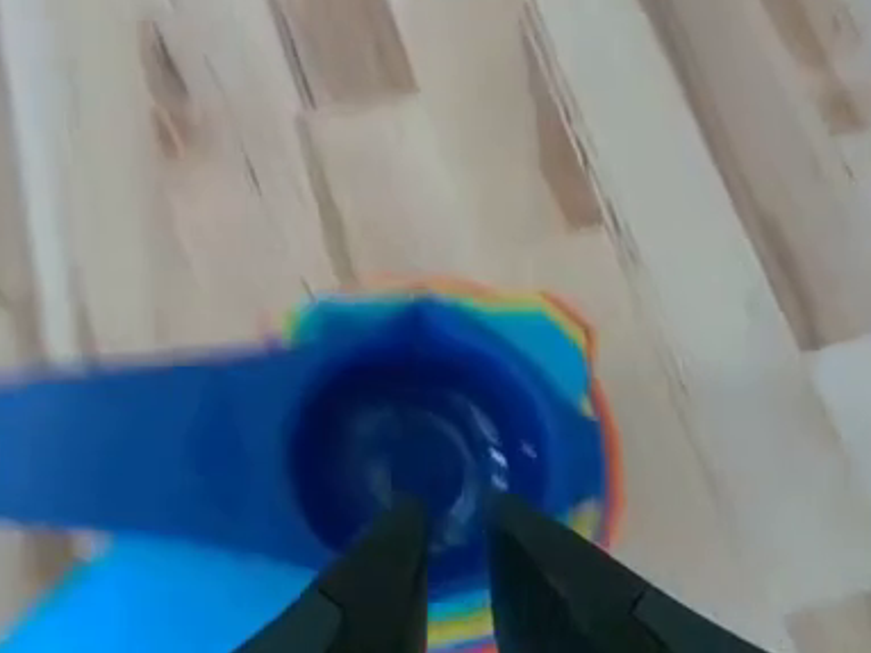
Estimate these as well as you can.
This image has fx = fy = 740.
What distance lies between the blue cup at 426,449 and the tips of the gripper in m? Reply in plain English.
Distance from the fingertips to the blue cup at 426,449: 0.036 m.
